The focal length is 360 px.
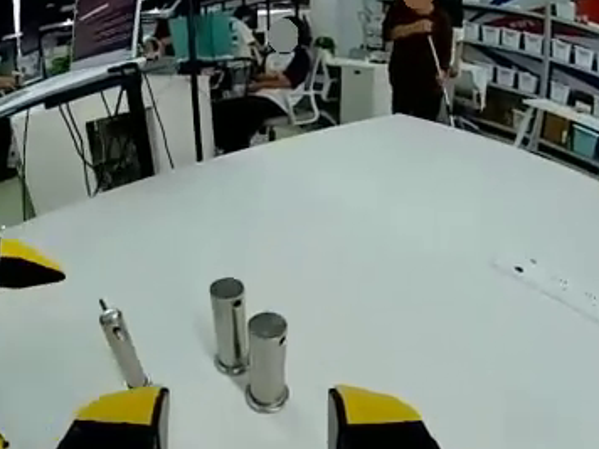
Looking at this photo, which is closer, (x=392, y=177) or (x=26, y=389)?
(x=26, y=389)

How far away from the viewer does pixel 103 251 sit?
32.6cm

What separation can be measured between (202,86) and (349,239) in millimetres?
1895

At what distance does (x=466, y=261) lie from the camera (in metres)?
0.339

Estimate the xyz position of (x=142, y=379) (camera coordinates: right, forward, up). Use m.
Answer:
(-0.093, 0.189, -0.096)

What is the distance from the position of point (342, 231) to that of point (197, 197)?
0.627 ft

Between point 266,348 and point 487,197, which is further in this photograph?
point 487,197

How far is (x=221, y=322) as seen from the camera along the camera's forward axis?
195 mm

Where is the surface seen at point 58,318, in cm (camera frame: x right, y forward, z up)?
(-19.4, 23.5, -7.8)

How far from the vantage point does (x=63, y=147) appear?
1514 mm

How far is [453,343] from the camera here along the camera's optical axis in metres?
0.243

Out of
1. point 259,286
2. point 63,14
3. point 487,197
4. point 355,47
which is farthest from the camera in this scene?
point 355,47

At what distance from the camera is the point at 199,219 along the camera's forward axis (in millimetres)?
395

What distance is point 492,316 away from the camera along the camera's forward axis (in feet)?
0.878

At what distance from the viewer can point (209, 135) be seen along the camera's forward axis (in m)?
2.106

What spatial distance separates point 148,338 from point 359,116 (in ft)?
11.198

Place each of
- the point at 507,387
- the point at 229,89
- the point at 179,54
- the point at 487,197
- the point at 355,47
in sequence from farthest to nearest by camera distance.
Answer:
the point at 355,47
the point at 229,89
the point at 179,54
the point at 487,197
the point at 507,387

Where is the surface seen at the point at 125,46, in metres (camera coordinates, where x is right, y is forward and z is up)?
(-0.267, 0.474, 0.294)

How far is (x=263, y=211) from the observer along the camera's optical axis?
0.416 metres

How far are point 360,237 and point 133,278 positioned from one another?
0.750 ft

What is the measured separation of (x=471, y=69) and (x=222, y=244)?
4.964 meters

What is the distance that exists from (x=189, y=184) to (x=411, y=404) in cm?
40.2

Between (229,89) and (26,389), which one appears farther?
(229,89)
